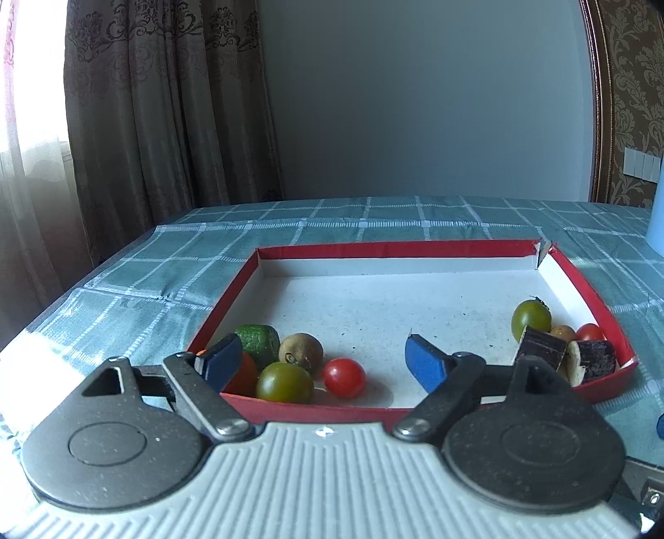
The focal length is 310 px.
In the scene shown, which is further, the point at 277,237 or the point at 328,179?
the point at 328,179

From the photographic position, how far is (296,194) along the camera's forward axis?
4.382 ft

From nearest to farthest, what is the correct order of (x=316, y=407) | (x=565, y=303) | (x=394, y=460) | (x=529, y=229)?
1. (x=394, y=460)
2. (x=316, y=407)
3. (x=565, y=303)
4. (x=529, y=229)

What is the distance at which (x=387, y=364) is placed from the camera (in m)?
0.211

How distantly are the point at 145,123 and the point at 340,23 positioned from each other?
0.801 meters

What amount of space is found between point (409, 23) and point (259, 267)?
3.488 feet

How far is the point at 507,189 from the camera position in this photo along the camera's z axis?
95.7 centimetres

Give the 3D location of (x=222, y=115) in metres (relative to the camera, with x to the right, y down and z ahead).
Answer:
(-0.379, -0.551, 1.012)

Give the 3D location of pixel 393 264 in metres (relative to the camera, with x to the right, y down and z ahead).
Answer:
(0.071, 0.000, 0.312)

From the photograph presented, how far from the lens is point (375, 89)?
3.277ft

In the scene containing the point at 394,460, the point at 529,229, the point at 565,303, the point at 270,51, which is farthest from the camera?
the point at 270,51

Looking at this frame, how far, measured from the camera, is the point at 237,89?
3.309 ft

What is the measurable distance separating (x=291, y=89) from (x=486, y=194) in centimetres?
86.9

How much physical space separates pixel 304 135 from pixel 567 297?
45.68 inches

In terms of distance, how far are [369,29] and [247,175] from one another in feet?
2.436

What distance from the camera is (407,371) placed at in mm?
202

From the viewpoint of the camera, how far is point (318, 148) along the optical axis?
119.9 centimetres

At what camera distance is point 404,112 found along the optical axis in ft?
3.274

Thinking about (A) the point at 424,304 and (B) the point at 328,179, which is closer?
(A) the point at 424,304

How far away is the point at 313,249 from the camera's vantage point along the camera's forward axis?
323 millimetres

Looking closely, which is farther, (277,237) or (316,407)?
(277,237)

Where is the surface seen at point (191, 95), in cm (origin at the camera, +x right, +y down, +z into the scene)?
(-41.6, -52.8, 80.3)

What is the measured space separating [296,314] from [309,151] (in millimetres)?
1075
